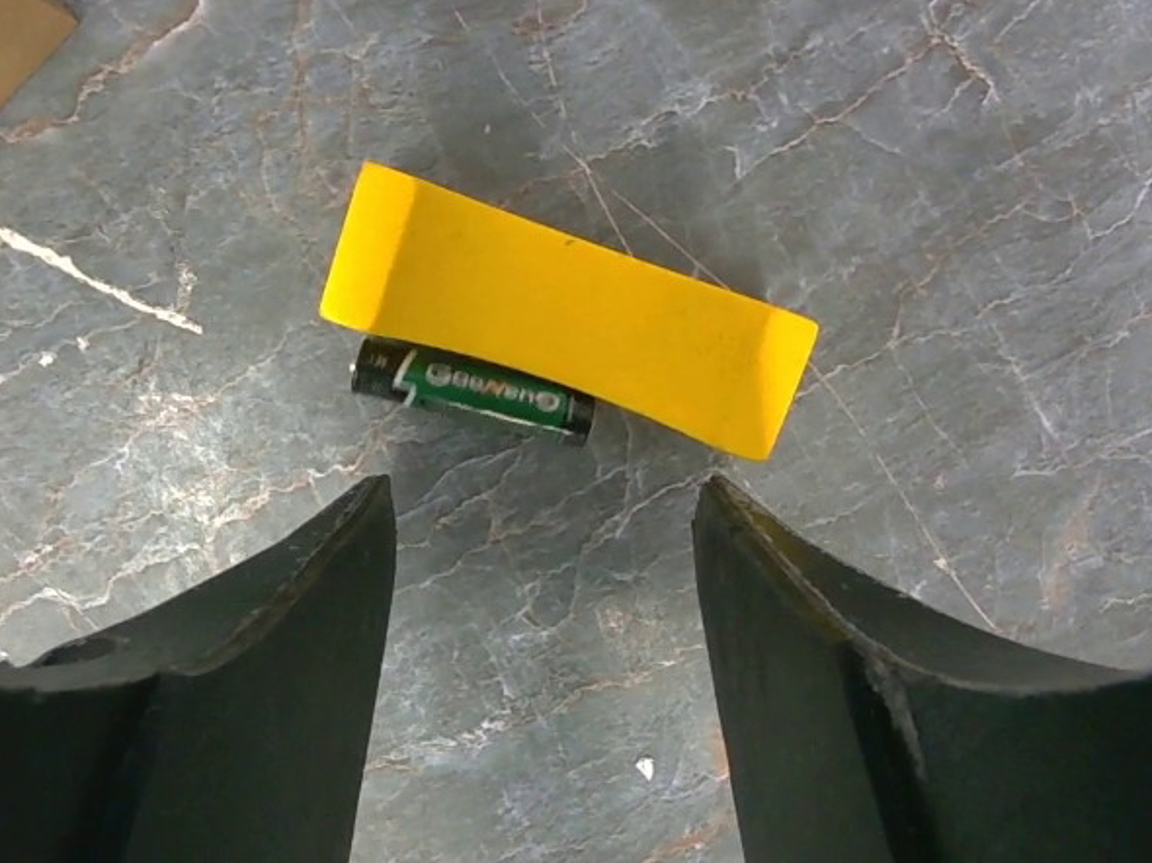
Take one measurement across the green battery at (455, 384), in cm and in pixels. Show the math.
True span ≈ 4.1 cm
Endpoints: (356, 361), (592, 417)
Span in pixels = √((592 - 356)² + (417 - 361)²) = 243 px
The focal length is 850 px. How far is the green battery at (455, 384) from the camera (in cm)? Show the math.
Distance = focal length × true span / span in pixels = 850 × 4.1 / 243 = 14.3 cm
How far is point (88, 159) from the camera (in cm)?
14.4
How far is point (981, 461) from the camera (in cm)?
16.6
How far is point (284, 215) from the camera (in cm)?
14.8
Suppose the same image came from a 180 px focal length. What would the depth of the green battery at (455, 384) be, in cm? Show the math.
Distance = focal length × true span / span in pixels = 180 × 4.1 / 243 = 3.0 cm
